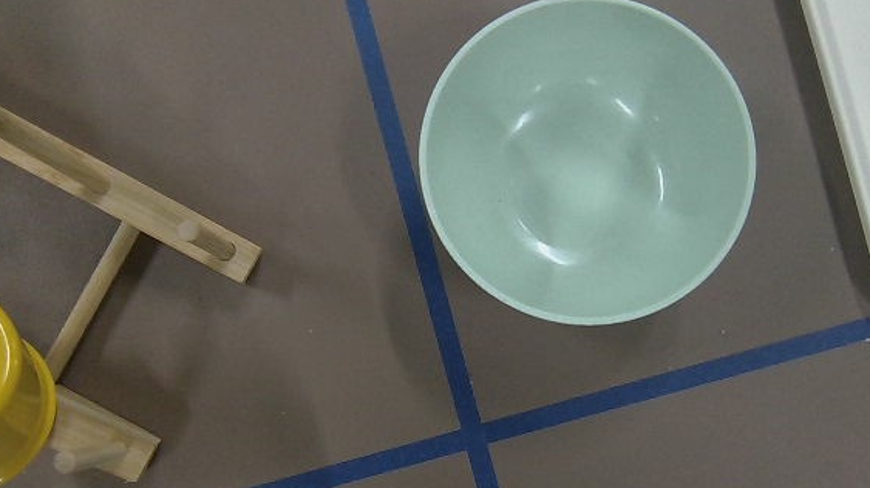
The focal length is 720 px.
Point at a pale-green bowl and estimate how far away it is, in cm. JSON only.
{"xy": [587, 149], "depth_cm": 33.0}
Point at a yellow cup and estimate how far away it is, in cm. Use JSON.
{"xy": [17, 399], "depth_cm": 26.1}
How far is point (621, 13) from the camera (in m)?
0.291
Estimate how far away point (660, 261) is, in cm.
30.7
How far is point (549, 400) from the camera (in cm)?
33.7
